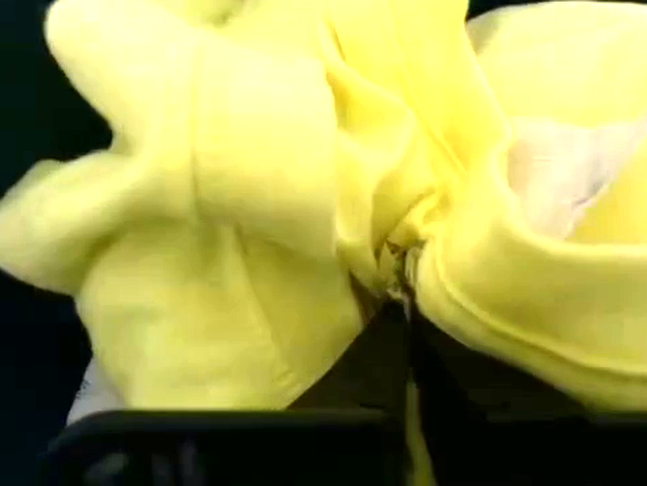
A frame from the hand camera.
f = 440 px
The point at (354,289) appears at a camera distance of 0.101 meters.
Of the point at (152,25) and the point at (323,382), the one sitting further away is the point at (152,25).
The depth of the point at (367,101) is 0.095 meters.
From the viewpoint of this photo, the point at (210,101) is 0.083 meters away.
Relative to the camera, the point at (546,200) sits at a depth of 0.082 meters.
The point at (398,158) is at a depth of 0.093 meters.
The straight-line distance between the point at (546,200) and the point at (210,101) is 0.067 meters.
